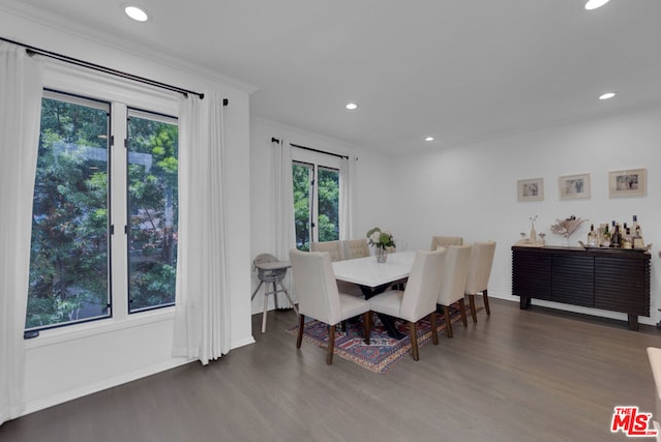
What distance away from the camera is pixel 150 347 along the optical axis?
2.39m

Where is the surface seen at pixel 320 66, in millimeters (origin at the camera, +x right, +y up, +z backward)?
(-95, 1421, -2562)

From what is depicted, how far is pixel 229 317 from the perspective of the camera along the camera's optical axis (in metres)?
2.69

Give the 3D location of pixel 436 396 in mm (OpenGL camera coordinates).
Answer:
(780, -1299, -2056)

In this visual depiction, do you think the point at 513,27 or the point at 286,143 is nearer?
the point at 513,27

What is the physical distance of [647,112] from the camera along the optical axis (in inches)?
137

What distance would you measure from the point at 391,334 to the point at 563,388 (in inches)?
57.6

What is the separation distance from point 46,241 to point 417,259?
297 cm

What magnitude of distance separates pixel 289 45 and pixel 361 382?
9.15 ft

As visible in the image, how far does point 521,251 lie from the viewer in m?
4.07

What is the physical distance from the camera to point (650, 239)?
137 inches

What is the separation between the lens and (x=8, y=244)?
5.81 ft

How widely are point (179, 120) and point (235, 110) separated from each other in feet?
1.90

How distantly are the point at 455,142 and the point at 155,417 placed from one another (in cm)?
542

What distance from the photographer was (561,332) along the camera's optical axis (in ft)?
10.5

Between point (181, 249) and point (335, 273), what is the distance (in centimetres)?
148

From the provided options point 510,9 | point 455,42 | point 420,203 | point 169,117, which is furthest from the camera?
point 420,203

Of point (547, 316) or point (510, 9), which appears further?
point (547, 316)

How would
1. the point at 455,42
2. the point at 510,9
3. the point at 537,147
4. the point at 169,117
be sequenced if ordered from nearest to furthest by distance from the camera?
the point at 510,9 < the point at 455,42 < the point at 169,117 < the point at 537,147

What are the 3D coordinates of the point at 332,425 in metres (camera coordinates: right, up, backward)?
(0.01, -1.31, -1.78)

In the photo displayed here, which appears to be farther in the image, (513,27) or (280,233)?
(280,233)

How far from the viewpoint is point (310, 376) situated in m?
2.33

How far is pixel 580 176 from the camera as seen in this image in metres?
3.94
